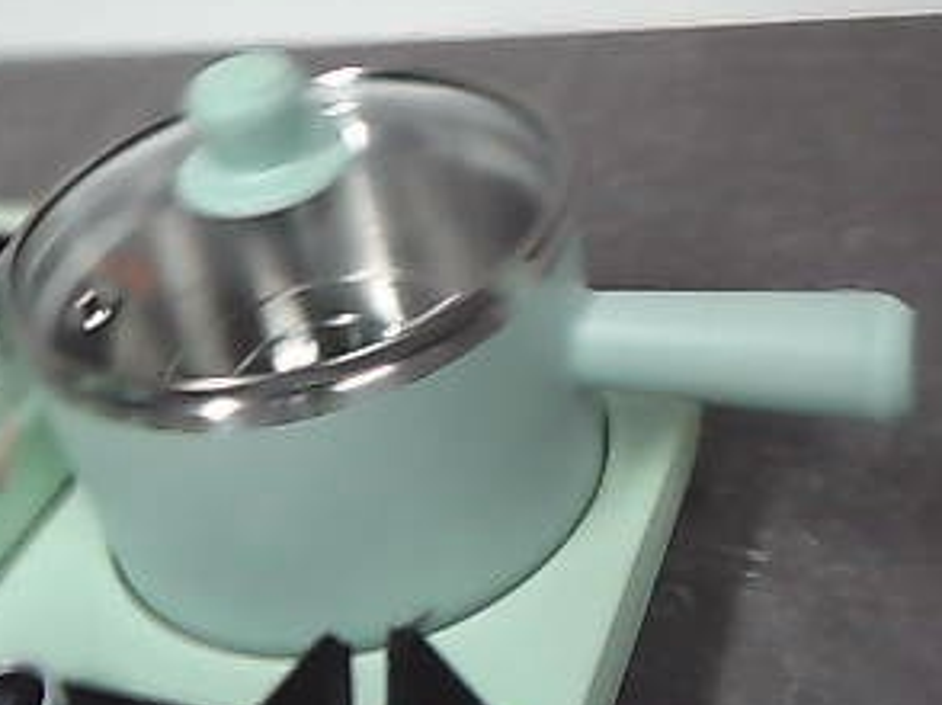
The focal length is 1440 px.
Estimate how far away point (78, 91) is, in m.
0.868
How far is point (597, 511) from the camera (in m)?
0.401
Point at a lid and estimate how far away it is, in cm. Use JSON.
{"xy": [296, 245], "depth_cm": 40.2}
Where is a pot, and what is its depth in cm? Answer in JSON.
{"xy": [305, 322], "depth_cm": 40.2}
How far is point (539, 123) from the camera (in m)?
0.400
